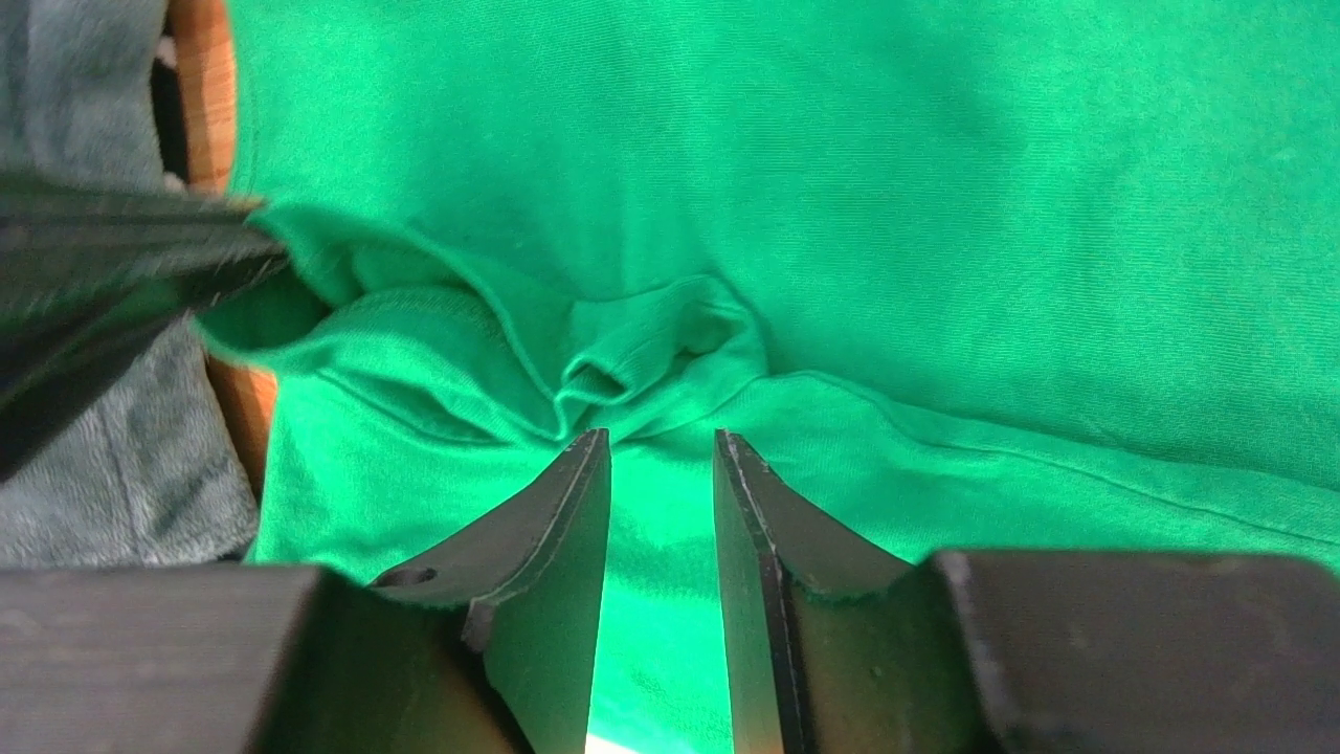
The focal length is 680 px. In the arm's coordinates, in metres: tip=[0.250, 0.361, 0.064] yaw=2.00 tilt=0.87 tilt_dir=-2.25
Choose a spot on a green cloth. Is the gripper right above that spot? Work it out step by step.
Green cloth: pixel (918, 237)
Going straight down, the gripper lands at: (722, 423)
Gap right in the image ≈ 0.047 m
Gap up in the image ≈ 0.048 m
Image right, in the arm's axes = (cos(yaw), sin(yaw)) = (cos(2.00), sin(2.00)) = (-0.416, 0.909)
Image up, in the arm's axes = (-sin(yaw), cos(yaw)) = (-0.909, -0.416)
Move = gap right × image right + gap up × image up = 0.047 × (-0.416, 0.909) + 0.048 × (-0.909, -0.416) = (-0.063, 0.023) m
New position = tip + move = (0.250, 0.361) + (-0.063, 0.023) = (0.187, 0.384) m
Length of the move = √((-0.063)² + 0.023²) = 0.067 m
Lined up (within 0.02 m)? 0.067 ≥ 0.02, so no
